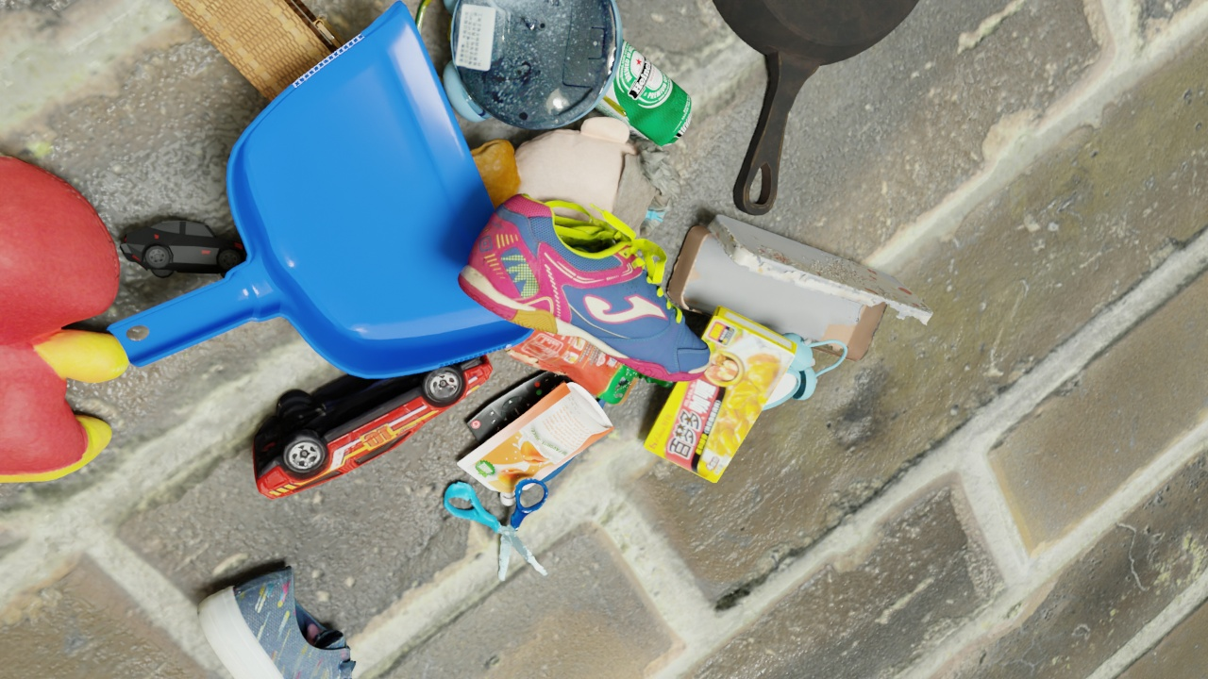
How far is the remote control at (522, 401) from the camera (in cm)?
74.1
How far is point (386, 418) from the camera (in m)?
0.63
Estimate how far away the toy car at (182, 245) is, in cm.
59.9
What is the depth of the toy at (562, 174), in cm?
66.3
